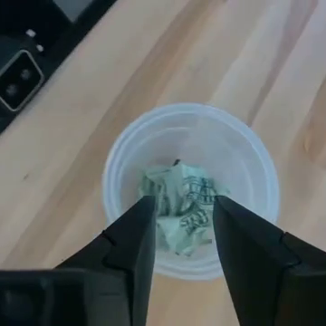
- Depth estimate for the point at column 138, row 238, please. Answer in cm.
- Approx. 7.3 cm
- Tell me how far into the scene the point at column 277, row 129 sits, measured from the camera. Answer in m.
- Approx. 0.286 m
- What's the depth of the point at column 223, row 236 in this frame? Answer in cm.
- Approx. 9.4 cm
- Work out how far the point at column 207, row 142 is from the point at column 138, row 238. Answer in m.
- Approx. 0.150 m
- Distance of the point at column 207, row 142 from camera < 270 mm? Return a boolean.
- True
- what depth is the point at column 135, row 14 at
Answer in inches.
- Approx. 12.1 in
